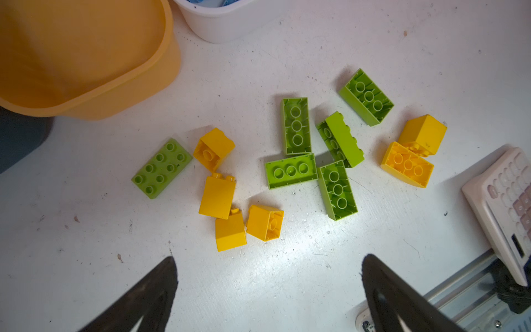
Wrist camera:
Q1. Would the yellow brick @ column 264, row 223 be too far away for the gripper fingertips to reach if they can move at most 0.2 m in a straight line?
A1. No

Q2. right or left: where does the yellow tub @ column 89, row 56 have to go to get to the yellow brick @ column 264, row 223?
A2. right

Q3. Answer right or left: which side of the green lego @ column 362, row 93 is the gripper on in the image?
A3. left

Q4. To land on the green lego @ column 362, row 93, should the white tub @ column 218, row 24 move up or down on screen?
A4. down

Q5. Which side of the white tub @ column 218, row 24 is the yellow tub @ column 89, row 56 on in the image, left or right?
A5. left

